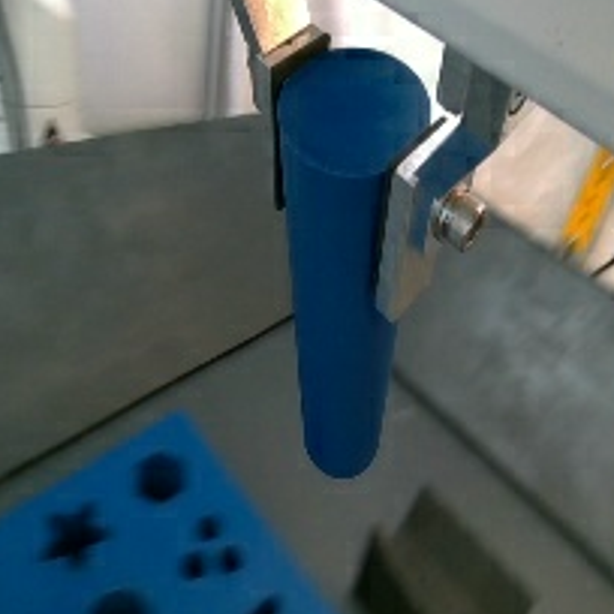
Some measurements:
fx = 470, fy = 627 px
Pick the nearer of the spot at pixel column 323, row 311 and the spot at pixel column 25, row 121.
the spot at pixel column 323, row 311

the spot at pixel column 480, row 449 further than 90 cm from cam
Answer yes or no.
no

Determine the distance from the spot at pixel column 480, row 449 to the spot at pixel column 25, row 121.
60.3 cm

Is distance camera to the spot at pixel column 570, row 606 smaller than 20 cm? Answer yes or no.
no

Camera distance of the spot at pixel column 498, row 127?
9.9 cm

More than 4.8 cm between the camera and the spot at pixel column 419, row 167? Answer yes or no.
yes

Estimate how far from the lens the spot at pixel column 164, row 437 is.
40.3 cm

